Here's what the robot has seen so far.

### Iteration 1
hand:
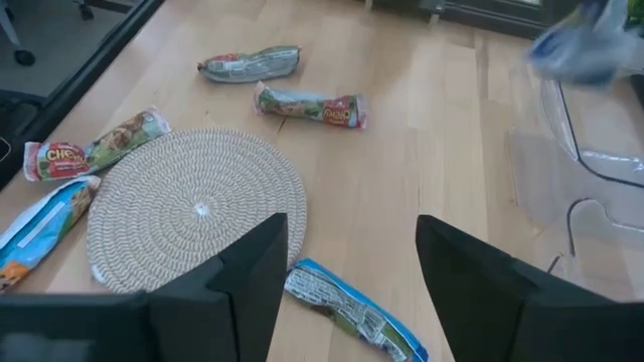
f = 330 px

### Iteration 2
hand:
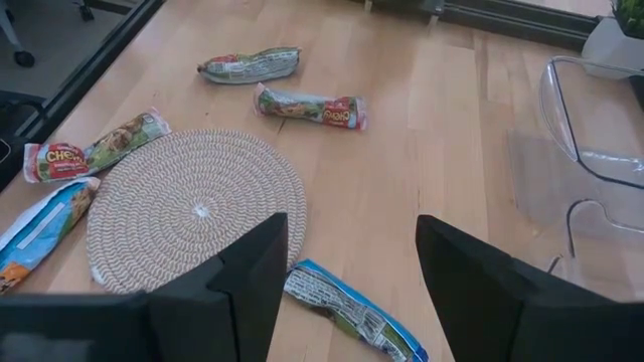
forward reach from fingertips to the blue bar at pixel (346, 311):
4 inches
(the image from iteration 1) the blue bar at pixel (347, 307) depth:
10 inches
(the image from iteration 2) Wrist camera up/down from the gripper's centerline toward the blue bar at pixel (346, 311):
down

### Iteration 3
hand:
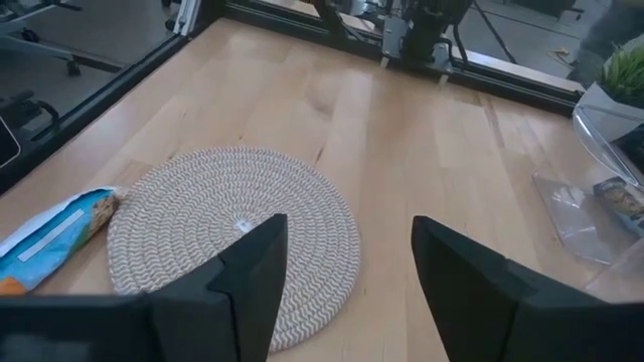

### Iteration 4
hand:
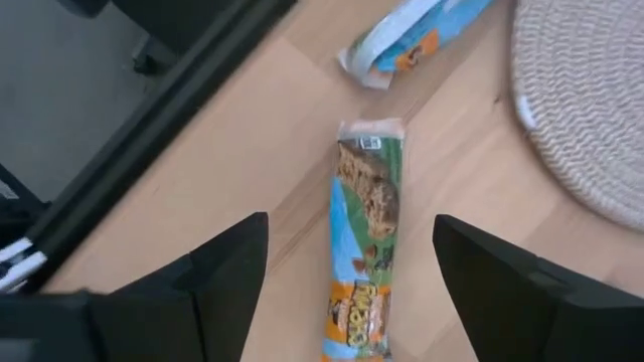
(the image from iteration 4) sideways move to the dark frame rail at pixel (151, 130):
4 inches left
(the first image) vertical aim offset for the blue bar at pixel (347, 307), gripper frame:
5 inches down
